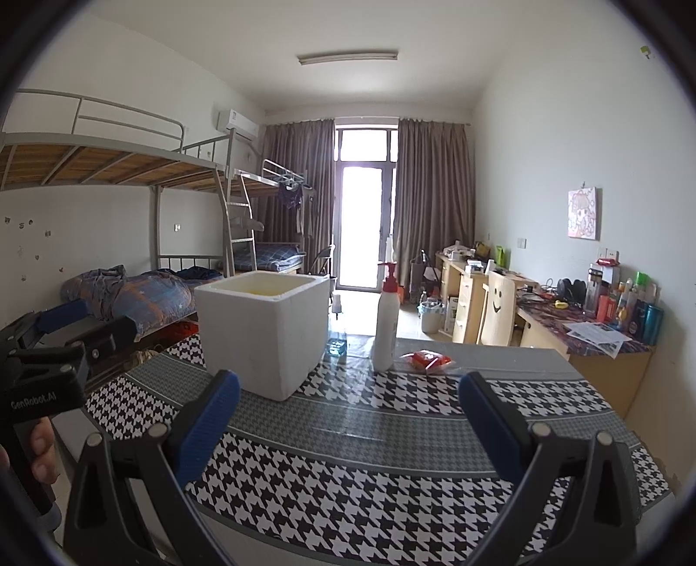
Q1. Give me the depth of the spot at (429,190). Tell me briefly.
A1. Roughly 3.53m from the viewpoint.

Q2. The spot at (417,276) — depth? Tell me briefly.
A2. I'd say 3.37m.

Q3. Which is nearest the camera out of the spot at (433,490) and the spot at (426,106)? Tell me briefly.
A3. The spot at (433,490), I think.

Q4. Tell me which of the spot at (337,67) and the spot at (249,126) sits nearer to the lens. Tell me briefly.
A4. The spot at (337,67) is closest.

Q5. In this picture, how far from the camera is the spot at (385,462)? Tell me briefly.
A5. Close to 0.27m.

